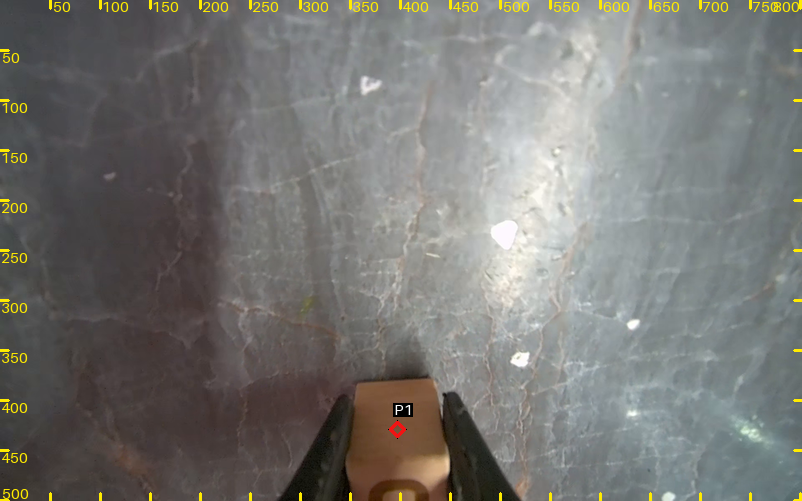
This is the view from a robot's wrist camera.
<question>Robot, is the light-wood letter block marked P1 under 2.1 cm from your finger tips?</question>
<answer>yes</answer>
